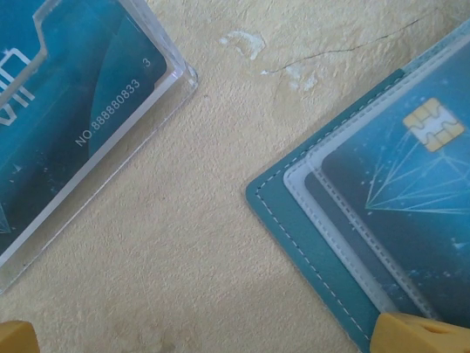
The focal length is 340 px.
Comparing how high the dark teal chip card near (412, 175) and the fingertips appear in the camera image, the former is higher.
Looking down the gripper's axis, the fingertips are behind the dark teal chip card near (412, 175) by 1.7 cm.
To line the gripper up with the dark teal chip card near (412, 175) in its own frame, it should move 5.7 cm right and 4.0 cm up.
